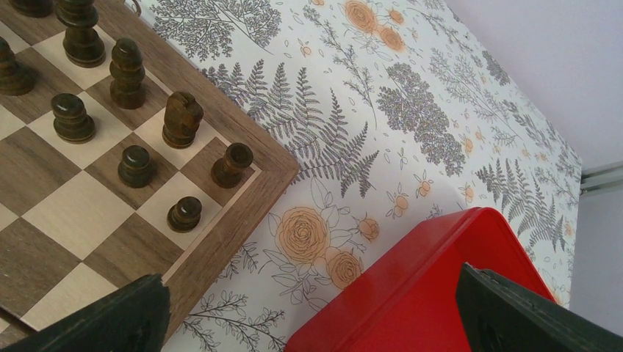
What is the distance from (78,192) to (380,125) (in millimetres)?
229

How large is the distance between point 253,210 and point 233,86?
0.328ft

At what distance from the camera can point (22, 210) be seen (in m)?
0.133

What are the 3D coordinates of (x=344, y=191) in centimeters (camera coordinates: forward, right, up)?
(24.7, 2.5, -1.0)

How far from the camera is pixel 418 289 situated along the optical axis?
250 mm

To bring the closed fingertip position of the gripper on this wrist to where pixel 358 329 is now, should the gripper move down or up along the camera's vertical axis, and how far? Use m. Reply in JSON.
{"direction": "down", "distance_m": 0.044}

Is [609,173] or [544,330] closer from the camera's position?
[544,330]

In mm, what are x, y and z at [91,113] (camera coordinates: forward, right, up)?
(158, -112, 33)

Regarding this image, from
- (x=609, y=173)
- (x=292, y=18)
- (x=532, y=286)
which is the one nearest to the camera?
(x=532, y=286)

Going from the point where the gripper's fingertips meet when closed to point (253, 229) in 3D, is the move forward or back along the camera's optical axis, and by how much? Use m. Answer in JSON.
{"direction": "forward", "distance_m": 0.083}

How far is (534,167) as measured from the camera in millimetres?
394

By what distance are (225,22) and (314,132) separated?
0.359ft

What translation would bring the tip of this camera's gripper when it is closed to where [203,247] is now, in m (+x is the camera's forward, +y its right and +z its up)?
(0.067, -0.058, -0.002)

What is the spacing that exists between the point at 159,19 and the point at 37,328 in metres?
0.195

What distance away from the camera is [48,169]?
142 millimetres

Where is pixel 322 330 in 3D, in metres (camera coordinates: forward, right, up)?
(0.182, 0.005, -0.088)

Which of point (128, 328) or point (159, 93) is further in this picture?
point (159, 93)

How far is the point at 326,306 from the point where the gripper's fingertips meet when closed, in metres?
0.125

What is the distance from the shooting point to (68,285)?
133 millimetres

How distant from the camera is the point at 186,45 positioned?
0.728ft

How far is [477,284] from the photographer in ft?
0.295

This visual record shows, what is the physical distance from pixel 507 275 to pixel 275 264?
188 millimetres

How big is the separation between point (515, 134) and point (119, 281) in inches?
17.34

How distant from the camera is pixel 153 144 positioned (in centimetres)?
16.7

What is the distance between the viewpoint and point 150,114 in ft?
0.562

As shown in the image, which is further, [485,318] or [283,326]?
[283,326]

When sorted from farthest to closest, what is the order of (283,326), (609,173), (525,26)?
1. (609,173)
2. (525,26)
3. (283,326)
